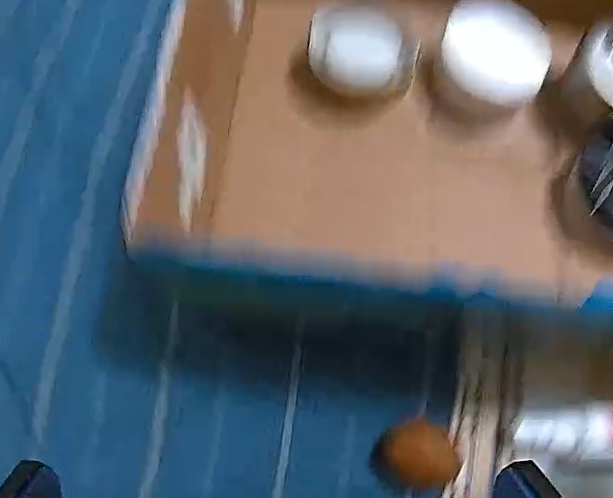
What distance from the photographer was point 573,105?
0.995 ft

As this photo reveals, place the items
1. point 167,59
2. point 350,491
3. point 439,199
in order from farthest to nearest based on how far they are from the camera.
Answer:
point 439,199 > point 350,491 > point 167,59

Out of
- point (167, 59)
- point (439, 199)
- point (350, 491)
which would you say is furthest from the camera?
point (439, 199)

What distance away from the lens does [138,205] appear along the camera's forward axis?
187 millimetres

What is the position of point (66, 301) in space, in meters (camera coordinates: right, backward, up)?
(-0.136, -0.285, -0.028)

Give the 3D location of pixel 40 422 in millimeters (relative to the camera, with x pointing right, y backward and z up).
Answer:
(-145, -260, -93)

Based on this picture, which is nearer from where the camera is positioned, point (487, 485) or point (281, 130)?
point (487, 485)

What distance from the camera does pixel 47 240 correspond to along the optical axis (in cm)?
29.8

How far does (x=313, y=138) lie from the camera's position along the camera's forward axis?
0.320 m

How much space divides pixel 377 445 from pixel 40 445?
18.2 cm

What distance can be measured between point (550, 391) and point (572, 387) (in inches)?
0.56

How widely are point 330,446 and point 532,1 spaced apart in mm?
311

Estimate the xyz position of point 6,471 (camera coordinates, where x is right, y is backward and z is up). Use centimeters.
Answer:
(-16.6, -24.9, -12.0)

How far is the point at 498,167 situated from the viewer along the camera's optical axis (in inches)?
12.50

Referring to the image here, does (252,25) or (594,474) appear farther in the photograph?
(252,25)

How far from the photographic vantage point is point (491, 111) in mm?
305

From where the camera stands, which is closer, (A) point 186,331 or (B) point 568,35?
(A) point 186,331

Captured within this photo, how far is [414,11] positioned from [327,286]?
9.68 inches

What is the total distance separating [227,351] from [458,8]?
10.71 inches

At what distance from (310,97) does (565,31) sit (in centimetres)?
19.4

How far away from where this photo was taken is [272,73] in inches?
13.26

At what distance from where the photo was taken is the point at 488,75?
29.9cm

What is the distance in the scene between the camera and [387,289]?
0.609 ft
